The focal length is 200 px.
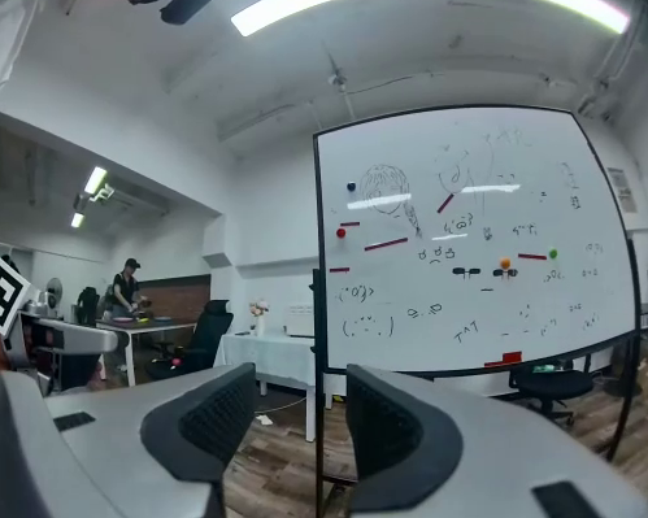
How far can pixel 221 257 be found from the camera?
2.655 meters

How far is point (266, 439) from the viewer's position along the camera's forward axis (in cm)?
128.9

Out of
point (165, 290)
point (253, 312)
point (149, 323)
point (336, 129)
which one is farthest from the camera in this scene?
point (165, 290)

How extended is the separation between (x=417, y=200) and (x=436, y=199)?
0.237ft

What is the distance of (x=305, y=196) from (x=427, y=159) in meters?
1.987

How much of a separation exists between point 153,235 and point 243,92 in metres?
3.766

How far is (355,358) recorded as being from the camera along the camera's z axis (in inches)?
24.41

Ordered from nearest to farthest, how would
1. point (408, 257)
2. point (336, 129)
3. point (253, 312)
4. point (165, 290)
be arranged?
point (408, 257)
point (336, 129)
point (253, 312)
point (165, 290)

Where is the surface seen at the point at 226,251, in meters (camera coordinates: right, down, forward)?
(-1.399, -0.122, 2.613)

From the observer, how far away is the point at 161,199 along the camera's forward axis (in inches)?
129.96

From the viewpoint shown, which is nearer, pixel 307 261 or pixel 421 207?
pixel 421 207

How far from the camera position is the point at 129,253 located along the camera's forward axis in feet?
12.467

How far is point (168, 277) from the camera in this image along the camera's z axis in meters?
3.166

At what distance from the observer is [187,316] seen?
287.8cm

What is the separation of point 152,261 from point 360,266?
15.854 ft

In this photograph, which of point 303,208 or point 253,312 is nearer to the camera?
point 253,312

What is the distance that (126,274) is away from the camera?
2510 mm

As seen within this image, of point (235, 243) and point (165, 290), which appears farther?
point (165, 290)

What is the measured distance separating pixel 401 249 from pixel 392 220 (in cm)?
11.5

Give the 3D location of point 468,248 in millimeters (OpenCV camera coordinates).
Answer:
(487, -38, 600)

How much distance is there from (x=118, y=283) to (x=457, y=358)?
4.387m

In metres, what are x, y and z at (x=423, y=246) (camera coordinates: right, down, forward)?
(0.342, -0.046, 0.647)

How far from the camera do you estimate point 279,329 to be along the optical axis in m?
2.153
